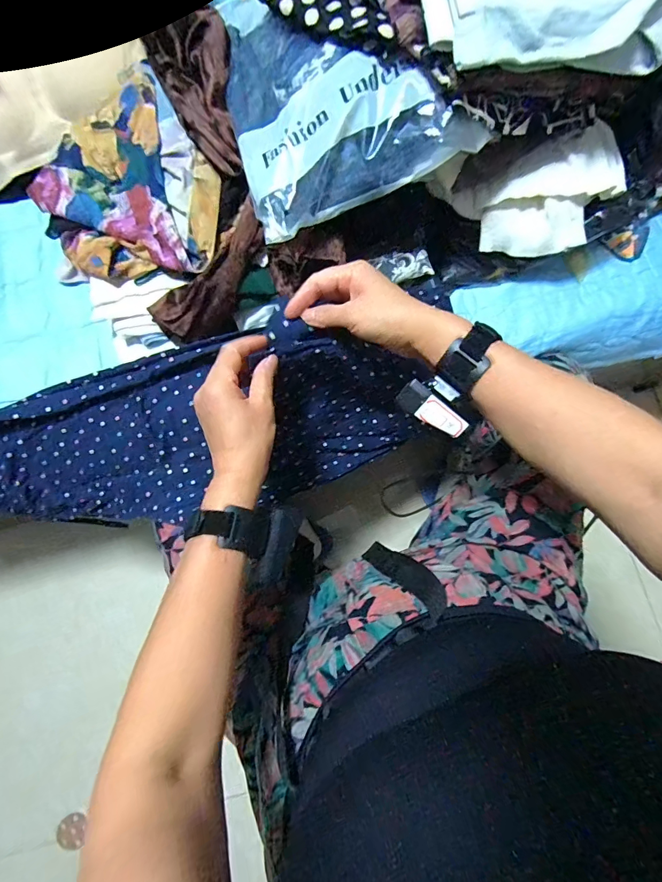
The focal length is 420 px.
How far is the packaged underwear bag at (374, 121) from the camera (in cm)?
42.7
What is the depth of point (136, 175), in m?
0.462
